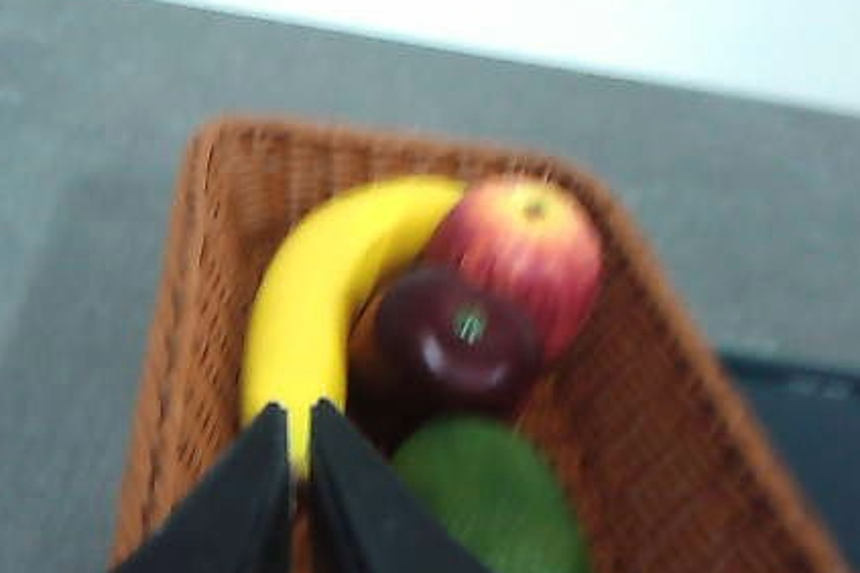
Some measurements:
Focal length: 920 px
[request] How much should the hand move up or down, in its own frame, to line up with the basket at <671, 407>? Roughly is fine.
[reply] Down: 106 millimetres.
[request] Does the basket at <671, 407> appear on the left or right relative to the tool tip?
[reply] Right.
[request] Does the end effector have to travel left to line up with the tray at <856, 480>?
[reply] No.
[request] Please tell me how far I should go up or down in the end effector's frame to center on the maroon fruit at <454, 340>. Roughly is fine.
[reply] Down: 75 millimetres.
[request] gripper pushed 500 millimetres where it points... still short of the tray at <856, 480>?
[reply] No.
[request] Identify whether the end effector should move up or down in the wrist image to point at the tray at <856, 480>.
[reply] Down.
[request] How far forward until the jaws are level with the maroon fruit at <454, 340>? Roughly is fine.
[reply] 161 millimetres.
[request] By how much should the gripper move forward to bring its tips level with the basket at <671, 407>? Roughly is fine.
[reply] 170 millimetres.
